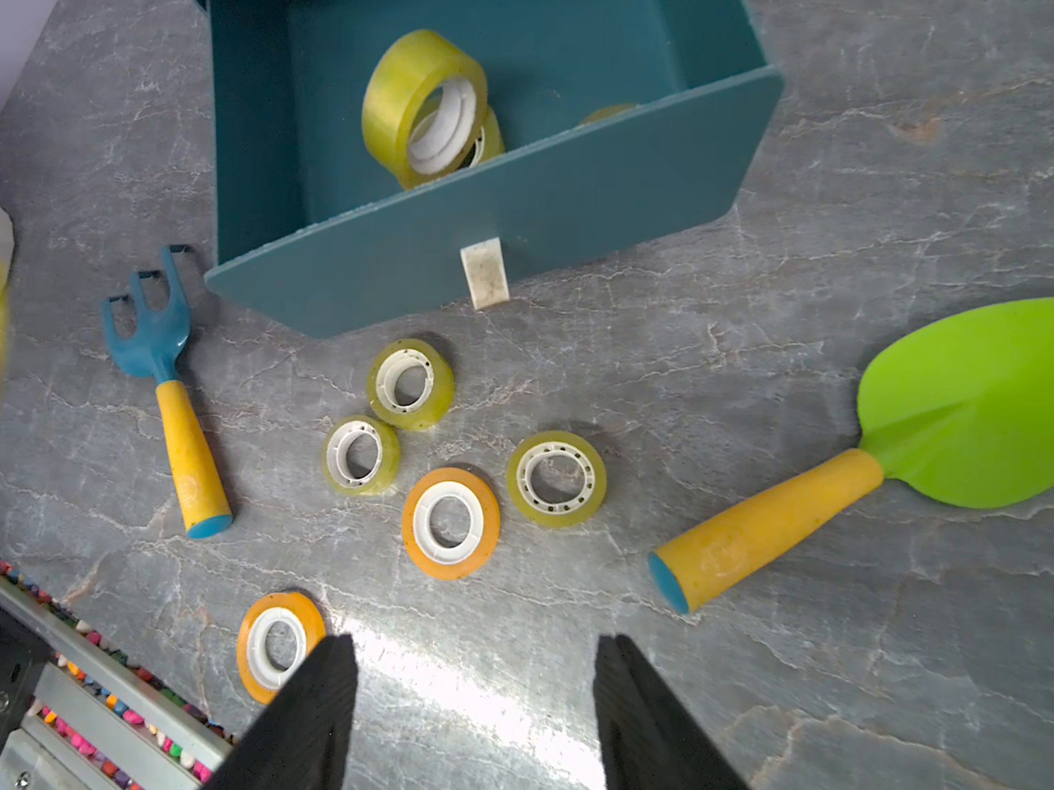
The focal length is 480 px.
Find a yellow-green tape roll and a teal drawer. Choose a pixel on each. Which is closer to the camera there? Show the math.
Yellow-green tape roll: at (412, 353), depth ≈ 27.3 cm
Teal drawer: at (336, 250), depth ≈ 15.6 cm
Compare the depths: 15.6 < 27.3
Closer to the camera: teal drawer
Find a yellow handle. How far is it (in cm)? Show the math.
Pixel: (703, 562)
Opposite edges: (661, 589), (872, 456)
Size in the image = √((872 − 661)² + (589 − 456)²) = 249 px
True size ≈ 10.5 cm
Depth = focal length × true size / size in the image = 480 × 10.5 / 249 = 20.2 cm
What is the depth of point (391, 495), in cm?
27.3
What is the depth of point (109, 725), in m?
0.29
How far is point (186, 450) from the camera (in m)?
0.30
